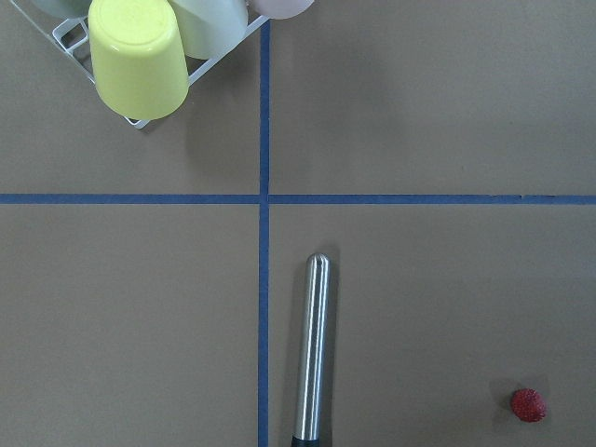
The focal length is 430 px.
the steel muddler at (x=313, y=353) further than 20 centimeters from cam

Yes.

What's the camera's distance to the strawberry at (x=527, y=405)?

About 40.8 centimeters.

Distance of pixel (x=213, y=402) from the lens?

About 42.2 centimeters.

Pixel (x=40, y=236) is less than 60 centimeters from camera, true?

Yes.

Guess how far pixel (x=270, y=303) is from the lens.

About 43.1 centimeters.

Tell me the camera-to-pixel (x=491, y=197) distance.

About 44.5 centimeters.

